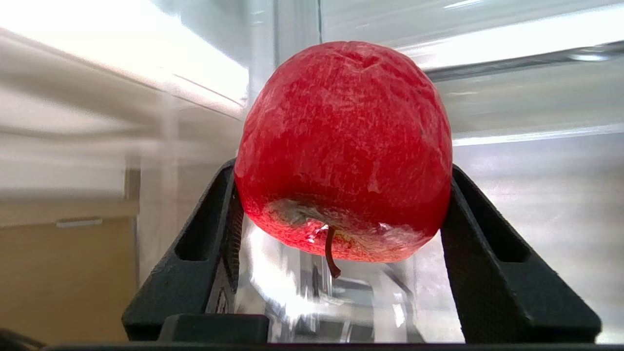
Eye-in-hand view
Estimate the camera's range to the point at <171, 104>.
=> approx. 17 inches
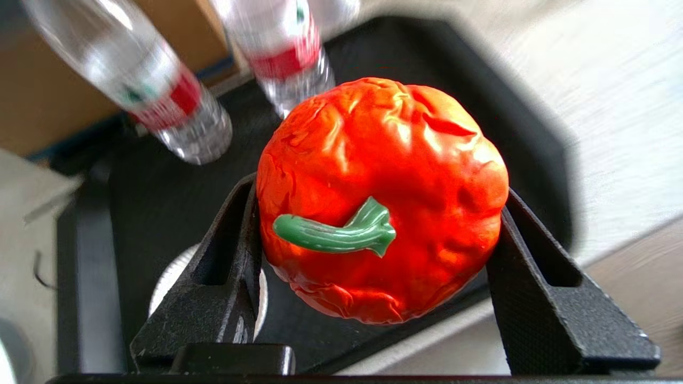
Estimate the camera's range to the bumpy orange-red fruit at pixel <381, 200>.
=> approx. 3 inches
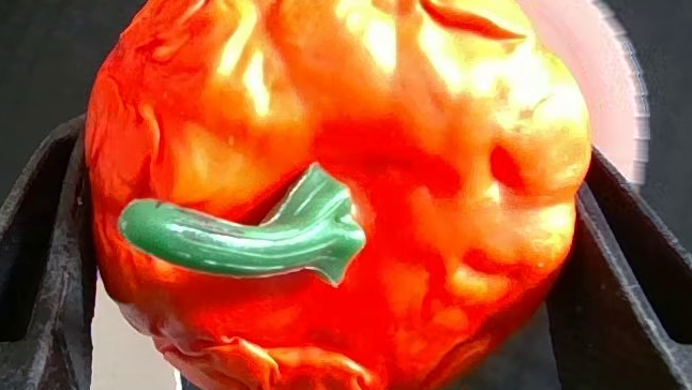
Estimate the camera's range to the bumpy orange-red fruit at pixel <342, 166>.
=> approx. 3 inches
